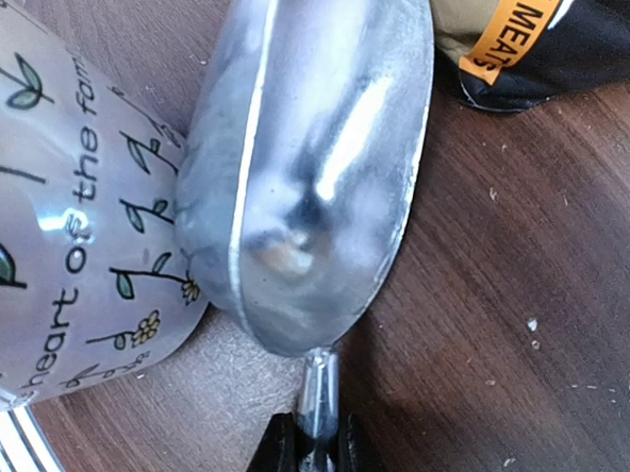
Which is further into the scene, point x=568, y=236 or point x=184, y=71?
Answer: Point x=184, y=71.
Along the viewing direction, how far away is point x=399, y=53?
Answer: Around 8.4 cm.
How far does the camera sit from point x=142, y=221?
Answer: Around 6.5 cm.
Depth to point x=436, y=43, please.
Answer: Around 9.3 cm.
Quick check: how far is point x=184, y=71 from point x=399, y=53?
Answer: Around 8.4 cm.
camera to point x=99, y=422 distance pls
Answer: Around 11.0 cm.
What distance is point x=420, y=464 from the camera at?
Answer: Around 9.2 cm.
